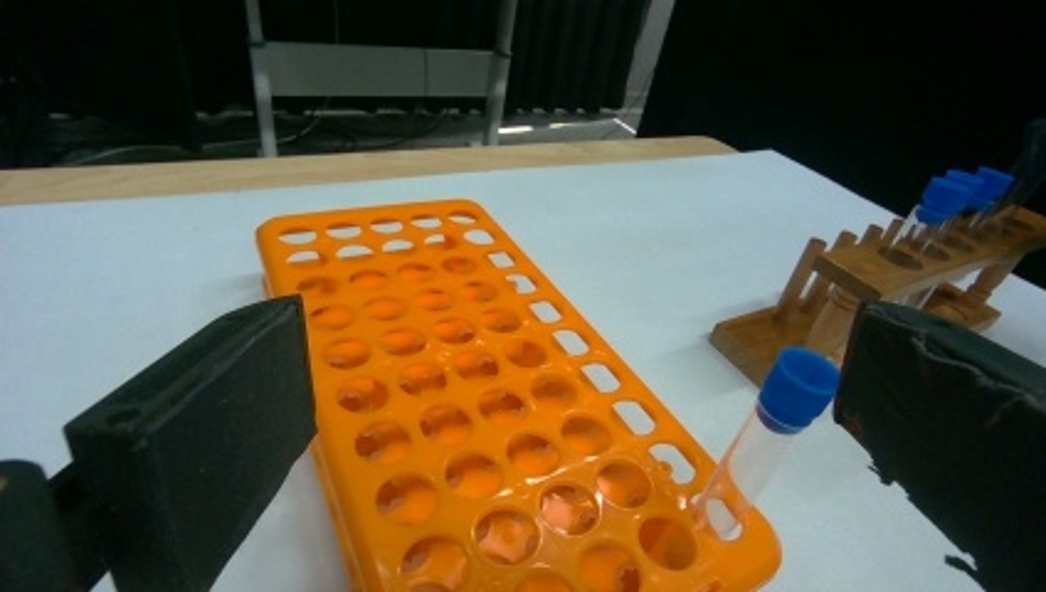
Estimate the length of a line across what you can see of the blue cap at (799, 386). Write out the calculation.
Real size ≈ 2.2 cm
Endpoints: (779, 429), (816, 354)
Apparent size = sqrt((816 - 779)^2 + (429 - 354)^2) = 84 px
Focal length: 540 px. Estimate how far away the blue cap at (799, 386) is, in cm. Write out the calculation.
Depth = focal length * real size / apparent size = 540 * 2.2 / 84 = 14.1 cm
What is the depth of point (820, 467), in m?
0.265
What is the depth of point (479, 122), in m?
2.348
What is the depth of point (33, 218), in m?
0.317
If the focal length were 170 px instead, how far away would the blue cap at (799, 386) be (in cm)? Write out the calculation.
Depth = focal length * real size / apparent size = 170 * 2.2 / 84 = 4.5 cm
